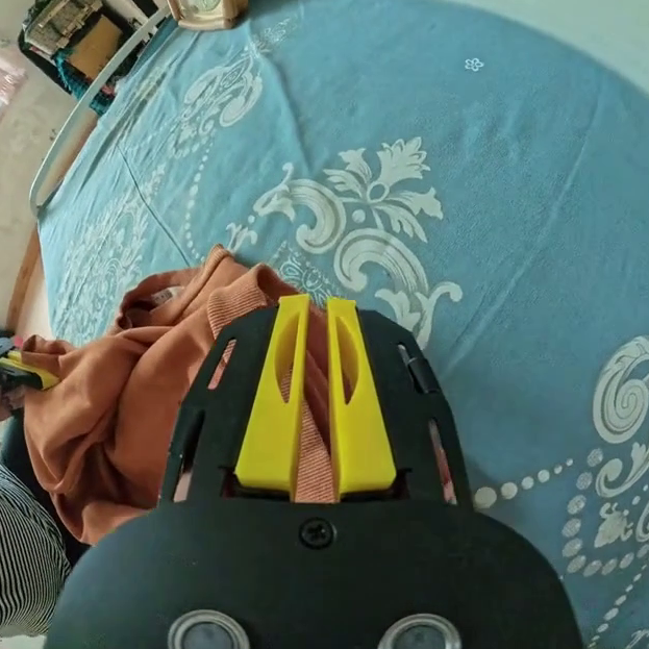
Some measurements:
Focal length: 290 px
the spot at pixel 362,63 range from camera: 0.335 m.
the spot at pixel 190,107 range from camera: 0.495 m.
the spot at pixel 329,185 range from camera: 0.334 m.
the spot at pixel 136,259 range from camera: 0.482 m.
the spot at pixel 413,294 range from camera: 0.286 m.
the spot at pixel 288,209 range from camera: 0.355 m.
